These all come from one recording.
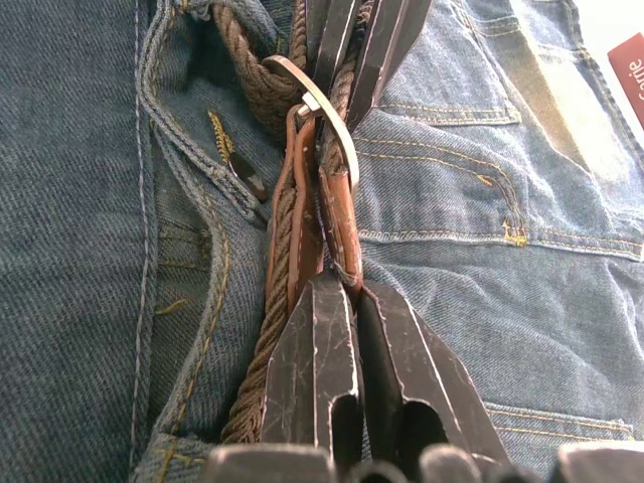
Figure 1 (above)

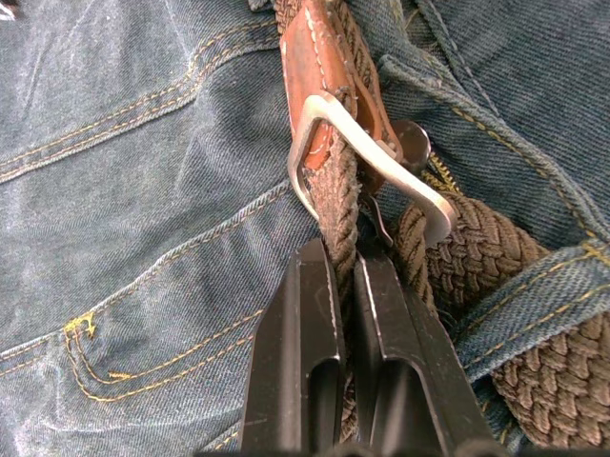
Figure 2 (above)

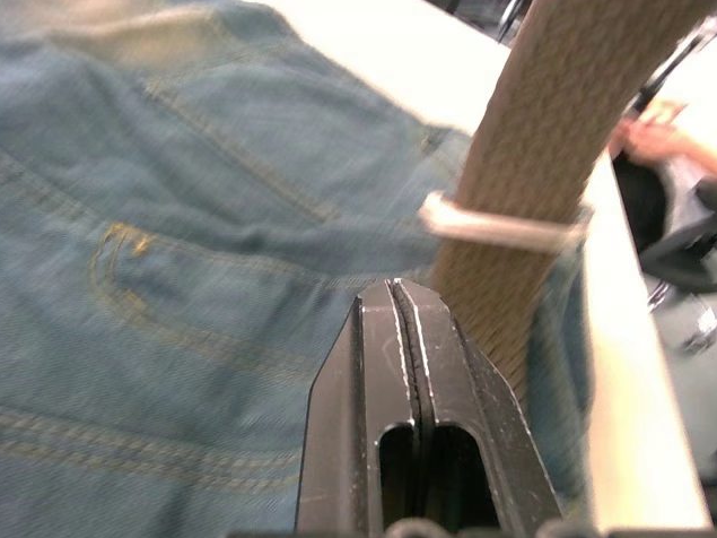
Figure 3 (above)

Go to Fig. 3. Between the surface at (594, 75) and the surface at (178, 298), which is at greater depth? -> surface at (178, 298)
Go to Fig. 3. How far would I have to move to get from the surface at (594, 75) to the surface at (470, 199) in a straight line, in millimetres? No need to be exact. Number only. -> 48
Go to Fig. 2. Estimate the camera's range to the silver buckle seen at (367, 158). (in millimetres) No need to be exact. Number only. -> 75
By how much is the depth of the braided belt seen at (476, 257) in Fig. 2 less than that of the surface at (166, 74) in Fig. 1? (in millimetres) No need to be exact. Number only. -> 33
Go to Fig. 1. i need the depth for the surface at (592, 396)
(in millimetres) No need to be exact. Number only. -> 192
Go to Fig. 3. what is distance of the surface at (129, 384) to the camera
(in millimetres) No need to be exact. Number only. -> 146
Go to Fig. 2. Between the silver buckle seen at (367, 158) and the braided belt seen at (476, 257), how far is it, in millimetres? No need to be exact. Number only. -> 33
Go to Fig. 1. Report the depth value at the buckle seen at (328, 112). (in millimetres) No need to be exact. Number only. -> 100
